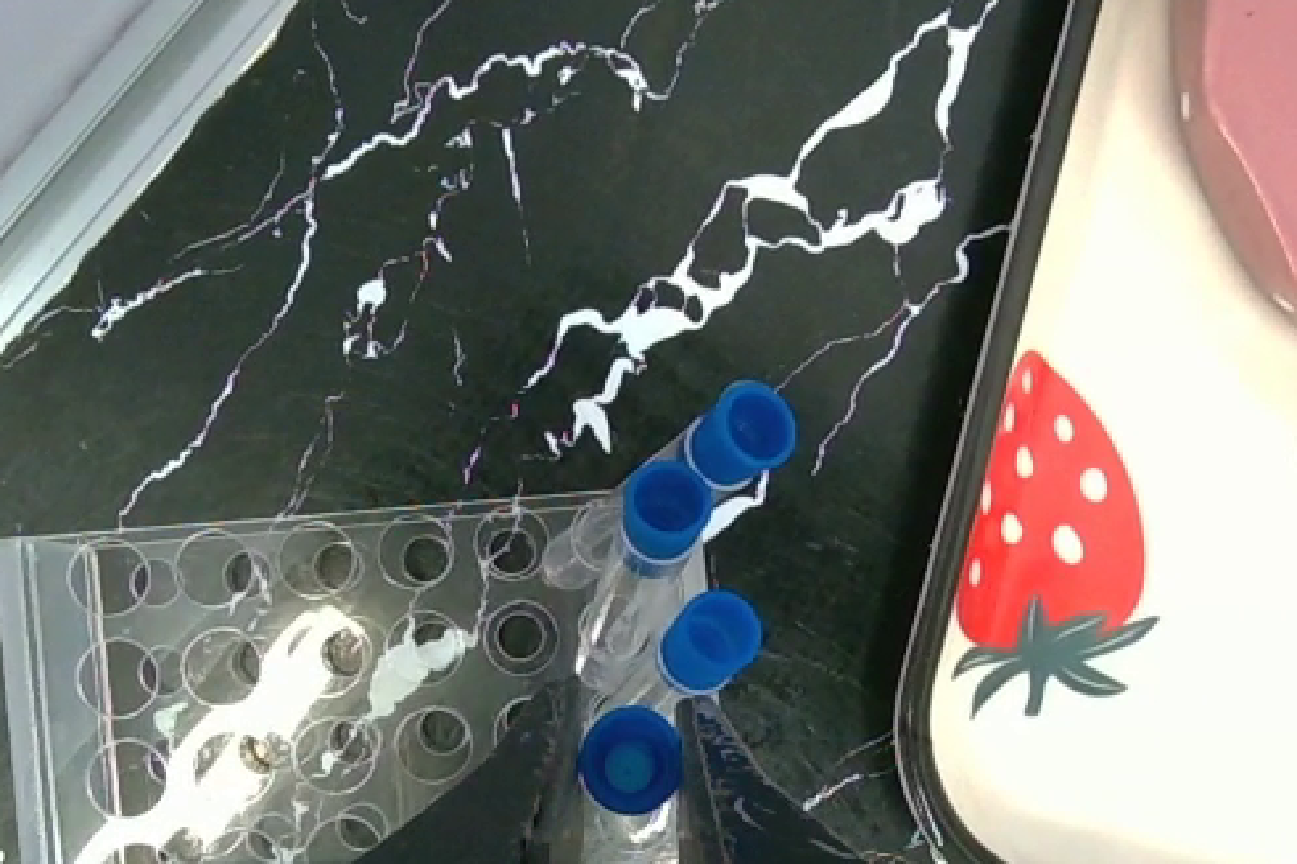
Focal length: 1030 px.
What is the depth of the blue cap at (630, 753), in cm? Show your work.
Actual span ≈ 1.4 cm
Opposite edges: (630, 706), (630, 815)
Span in pixels = 815 − 706 = 109 px
Depth = focal length × actual span ÷ span in pixels = 1030 × 1.4 ÷ 109 = 13.2 cm
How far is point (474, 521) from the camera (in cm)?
23.4
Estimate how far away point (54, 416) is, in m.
0.22
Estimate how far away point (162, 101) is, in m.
0.23
